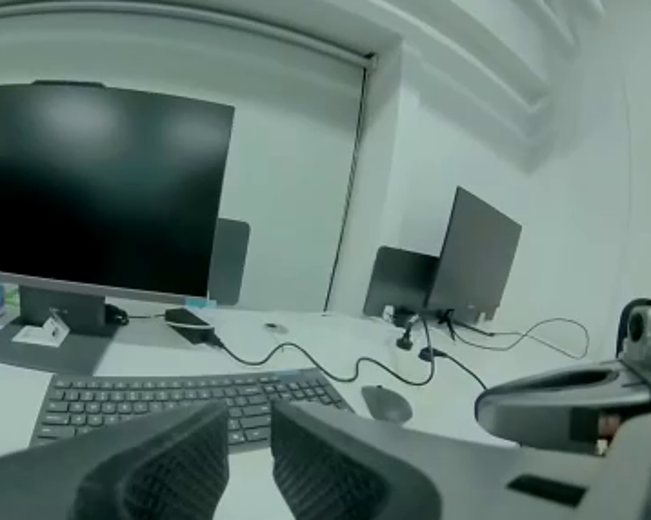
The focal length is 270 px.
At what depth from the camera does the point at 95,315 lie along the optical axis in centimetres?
36.7

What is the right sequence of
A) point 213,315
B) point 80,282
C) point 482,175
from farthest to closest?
point 482,175 > point 213,315 > point 80,282

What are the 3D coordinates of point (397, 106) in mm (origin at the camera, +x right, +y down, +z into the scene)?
(274, -537, 936)

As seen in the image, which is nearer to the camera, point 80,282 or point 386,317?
point 80,282

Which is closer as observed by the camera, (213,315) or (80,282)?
(80,282)

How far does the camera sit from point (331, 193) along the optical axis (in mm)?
1097

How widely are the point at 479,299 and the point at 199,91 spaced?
1.278m

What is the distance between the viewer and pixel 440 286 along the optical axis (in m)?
0.851

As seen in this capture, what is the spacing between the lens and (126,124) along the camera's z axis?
30.3 cm

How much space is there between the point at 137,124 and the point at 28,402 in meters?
0.415

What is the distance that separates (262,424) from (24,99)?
0.593 meters

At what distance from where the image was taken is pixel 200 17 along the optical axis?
2.451 ft

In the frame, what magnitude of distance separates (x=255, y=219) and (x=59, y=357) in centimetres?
78.1

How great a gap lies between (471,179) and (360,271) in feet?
2.194

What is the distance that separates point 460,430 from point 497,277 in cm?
85.6

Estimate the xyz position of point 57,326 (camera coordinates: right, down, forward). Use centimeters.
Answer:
(-44.6, 11.5, 31.3)

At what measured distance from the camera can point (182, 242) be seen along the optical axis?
1.197 ft

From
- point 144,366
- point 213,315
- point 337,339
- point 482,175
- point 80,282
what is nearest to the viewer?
point 80,282

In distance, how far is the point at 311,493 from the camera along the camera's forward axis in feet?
0.250

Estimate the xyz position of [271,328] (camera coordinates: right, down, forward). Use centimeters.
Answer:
(-13.1, 17.4, 67.4)

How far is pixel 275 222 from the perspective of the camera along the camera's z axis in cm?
101.4

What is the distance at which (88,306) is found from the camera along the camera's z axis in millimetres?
358

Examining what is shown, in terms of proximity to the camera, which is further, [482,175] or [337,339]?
[482,175]
